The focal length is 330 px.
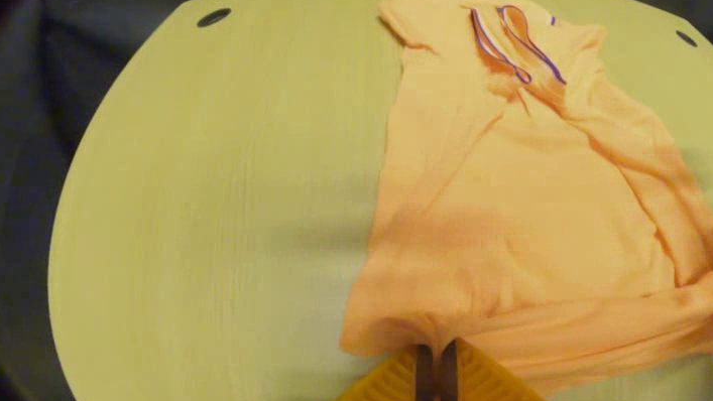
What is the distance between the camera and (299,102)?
0.901 ft

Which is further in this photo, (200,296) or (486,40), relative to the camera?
(486,40)

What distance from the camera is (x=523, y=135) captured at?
22.6 cm

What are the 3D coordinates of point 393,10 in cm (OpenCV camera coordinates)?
(3.0, -26.4, 33.1)

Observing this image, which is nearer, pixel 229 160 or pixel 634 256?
pixel 634 256

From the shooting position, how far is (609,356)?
132 mm

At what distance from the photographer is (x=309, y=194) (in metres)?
0.228

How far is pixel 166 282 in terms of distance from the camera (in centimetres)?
21.2

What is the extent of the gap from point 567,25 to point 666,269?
342 mm

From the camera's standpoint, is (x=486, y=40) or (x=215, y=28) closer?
(x=486, y=40)

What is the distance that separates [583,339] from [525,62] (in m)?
0.277

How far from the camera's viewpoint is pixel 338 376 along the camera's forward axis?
0.558 ft

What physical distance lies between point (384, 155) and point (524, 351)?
0.177 m

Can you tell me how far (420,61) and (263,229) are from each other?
219 mm

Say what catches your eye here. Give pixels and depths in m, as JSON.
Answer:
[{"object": "pale wood-grain table", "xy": [211, 215], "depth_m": 0.232}, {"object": "shirt", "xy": [533, 206], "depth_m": 0.198}]

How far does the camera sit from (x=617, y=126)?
21.4 cm

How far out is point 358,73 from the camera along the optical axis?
0.286m

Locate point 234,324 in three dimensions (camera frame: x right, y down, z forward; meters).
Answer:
(-0.086, 0.092, 0.192)
